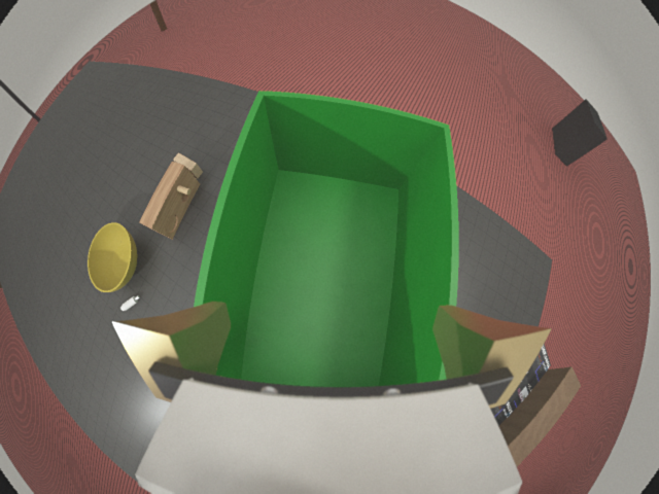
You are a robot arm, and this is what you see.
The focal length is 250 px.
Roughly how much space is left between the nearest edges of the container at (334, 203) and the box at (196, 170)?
5.3 in.
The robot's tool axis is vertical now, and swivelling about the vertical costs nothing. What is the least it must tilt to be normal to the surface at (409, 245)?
90°.
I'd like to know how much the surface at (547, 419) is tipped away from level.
16°.
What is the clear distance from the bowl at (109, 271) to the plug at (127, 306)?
1.0 in.
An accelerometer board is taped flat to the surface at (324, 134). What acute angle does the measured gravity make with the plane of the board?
0°.
